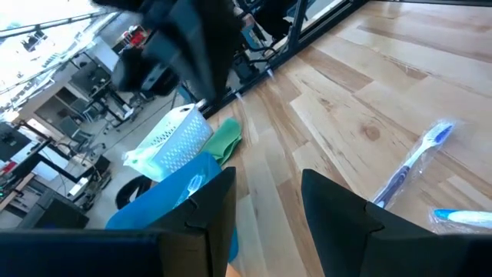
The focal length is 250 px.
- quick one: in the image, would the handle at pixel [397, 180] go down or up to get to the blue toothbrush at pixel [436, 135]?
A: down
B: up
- B
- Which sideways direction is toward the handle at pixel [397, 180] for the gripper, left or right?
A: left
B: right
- B
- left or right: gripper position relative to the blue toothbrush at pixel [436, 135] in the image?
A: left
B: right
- A
